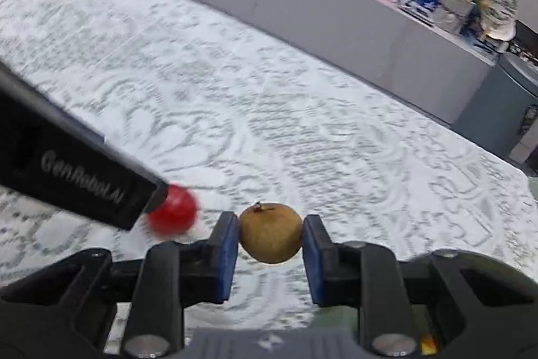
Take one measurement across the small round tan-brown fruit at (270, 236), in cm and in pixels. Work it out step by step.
True span ≈ 2.3 cm
Opposite edges: (270, 203), (270, 263)
Apparent span = 263 - 203 = 60 px
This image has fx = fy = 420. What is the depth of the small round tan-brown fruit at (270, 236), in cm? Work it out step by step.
Distance = focal length · true span / apparent span = 420 · 2.3 / 60 = 16.1 cm
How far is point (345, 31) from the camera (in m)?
1.529
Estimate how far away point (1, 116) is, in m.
0.073
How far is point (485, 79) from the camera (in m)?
1.403
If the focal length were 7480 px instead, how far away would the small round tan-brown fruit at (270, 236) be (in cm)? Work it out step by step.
Distance = focal length · true span / apparent span = 7480 · 2.3 / 60 = 286.7 cm
